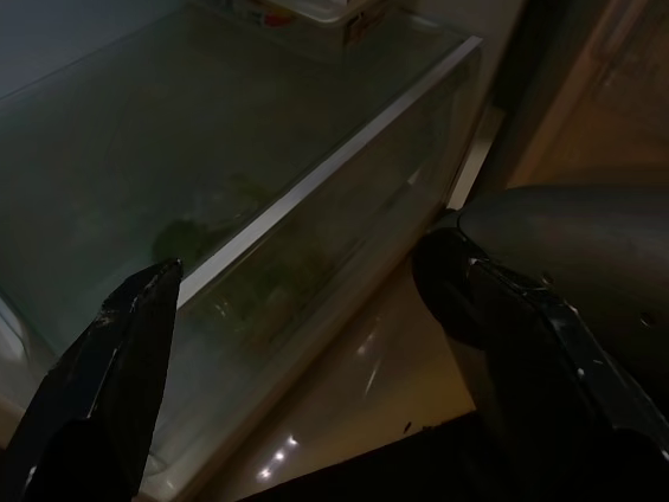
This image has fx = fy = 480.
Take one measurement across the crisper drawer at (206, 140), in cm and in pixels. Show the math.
True size ≈ 41.7 cm
Endpoints: (121, 40), (352, 312)
Apparent size = √((352 - 121)² + (312 - 40)²) = 357 px
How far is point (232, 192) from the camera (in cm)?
42.5
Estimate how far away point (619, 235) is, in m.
0.242
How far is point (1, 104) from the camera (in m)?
0.437
